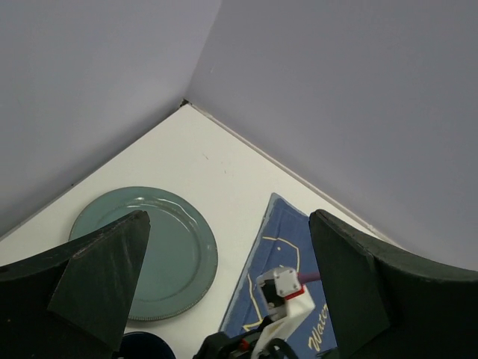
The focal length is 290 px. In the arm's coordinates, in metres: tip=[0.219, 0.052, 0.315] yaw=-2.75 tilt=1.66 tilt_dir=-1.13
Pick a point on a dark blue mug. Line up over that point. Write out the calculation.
Dark blue mug: pixel (138, 344)
Spot straight below the gripper: (131, 347)
Offset right in the picture ≈ 0.007 m
Offset up in the picture ≈ 0.004 m
Picture right, in the arm's axes = (cos(yaw), sin(yaw)) = (cos(-2.75), sin(-2.75)) = (-0.924, -0.382)
Picture up, in the arm's axes = (-sin(yaw), cos(yaw)) = (0.382, -0.924)
Move = offset right × picture right + offset up × picture up = 0.007 × (-0.924, -0.382) + 0.004 × (0.382, -0.924) = (-0.005, -0.006) m
Target = tip + move = (0.219, 0.052) + (-0.005, -0.006) = (0.214, 0.046) m
Length of the move = √((-0.005)² + (-0.006)²) = 0.008 m
Lined up to begin with (within 0.02 m)? 0.008 < 0.02, so yes
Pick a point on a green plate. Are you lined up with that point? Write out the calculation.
Green plate: pixel (180, 265)
Spot straight below the gripper: (131, 347)
Offset right in the picture ≈ 0.051 m
Offset up in the picture ≈ 0.137 m
Picture right, in the arm's axes = (cos(yaw), sin(yaw)) = (cos(-2.75), sin(-2.75)) = (-0.924, -0.382)
Picture up, in the arm's axes = (-sin(yaw), cos(yaw)) = (0.382, -0.924)
Move = offset right × picture right + offset up × picture up = 0.051 × (-0.924, -0.382) + 0.137 × (0.382, -0.924) = (0.005, -0.146) m
Target = tip + move = (0.219, 0.052) + (0.005, -0.146) = (0.224, -0.094) m
Length of the move = √(0.005² + (-0.146)²) = 0.146 m
Lined up (within 0.02 m)? 0.146 ≥ 0.02, so no
